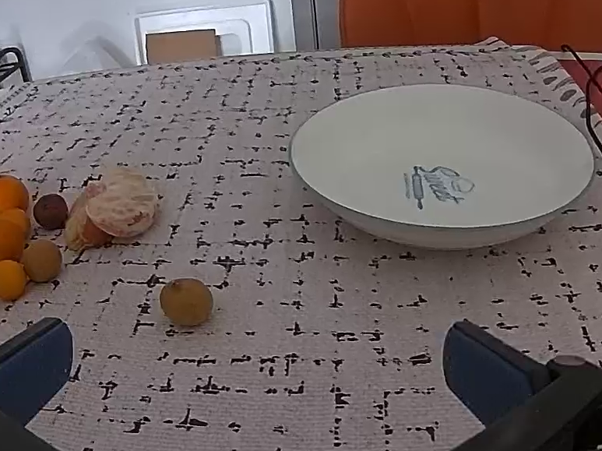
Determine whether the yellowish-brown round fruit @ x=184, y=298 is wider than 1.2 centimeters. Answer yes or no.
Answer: Yes
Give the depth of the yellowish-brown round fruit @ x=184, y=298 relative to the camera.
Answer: Approximately 30.2 centimeters
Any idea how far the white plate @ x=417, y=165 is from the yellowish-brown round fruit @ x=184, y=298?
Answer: Approximately 21.0 centimeters
